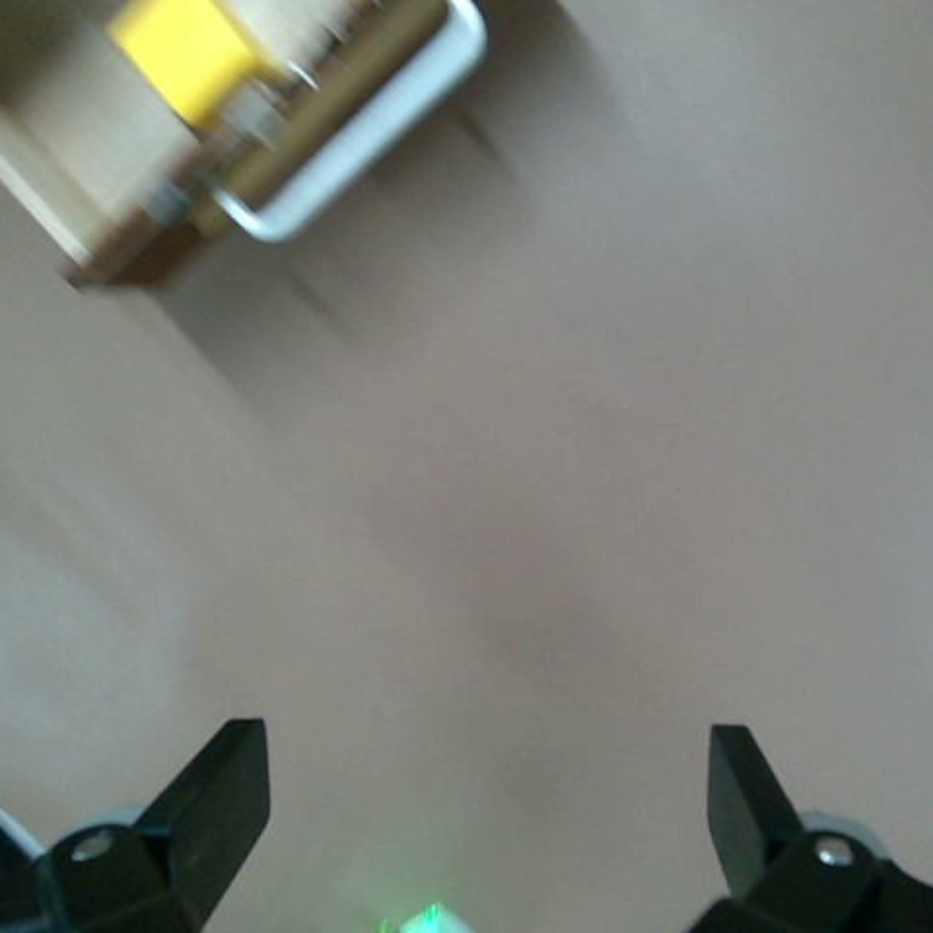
Compared with the jaws, is the drawer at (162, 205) on the left or the right?
Left, I think.
Tell me whether the jaws would still fall short of the yellow block once pushed 100 mm along their axis.
Yes
what's the side-to-side gap from the fingers to the handle
Give it in millimetres.
Close to 34 mm left.
The yellow block, left of the hand or right of it?
The answer is left.
